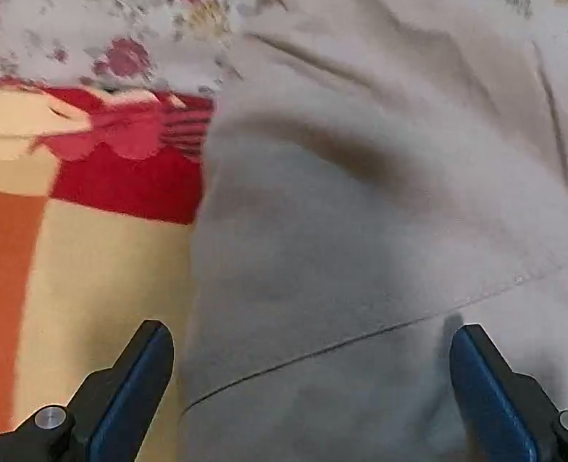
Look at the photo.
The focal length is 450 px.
Please identify which of point (x=539, y=18) and point (x=136, y=397) is nearest the camera. Format: JSON

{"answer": "point (x=136, y=397)"}

Work out how far point (x=390, y=423) is from the camera's viewpoint. Use mm. Format: JSON

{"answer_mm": 102}

Depth to point (x=29, y=52), please. Use mm. Format: JSON

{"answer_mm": 209}

depth from camera for point (x=112, y=179)
Use mm. Format: JSON

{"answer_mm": 214}

